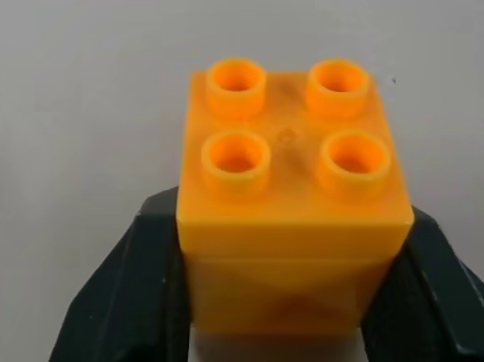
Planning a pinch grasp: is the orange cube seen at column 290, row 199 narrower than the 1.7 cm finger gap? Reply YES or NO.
NO.
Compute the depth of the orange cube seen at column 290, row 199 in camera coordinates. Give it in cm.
6.7
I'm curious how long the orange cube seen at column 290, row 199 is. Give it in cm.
4.6
